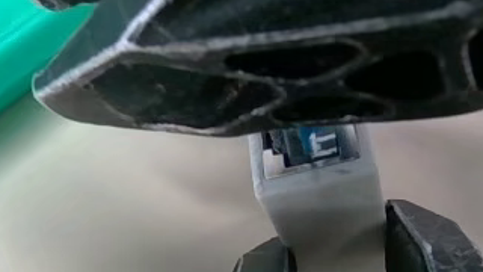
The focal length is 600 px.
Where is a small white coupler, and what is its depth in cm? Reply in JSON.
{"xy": [317, 207], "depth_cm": 8.7}
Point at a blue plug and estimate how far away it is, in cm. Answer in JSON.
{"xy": [311, 144], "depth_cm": 8.5}
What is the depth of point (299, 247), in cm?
9.4
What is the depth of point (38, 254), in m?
0.121
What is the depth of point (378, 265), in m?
0.101
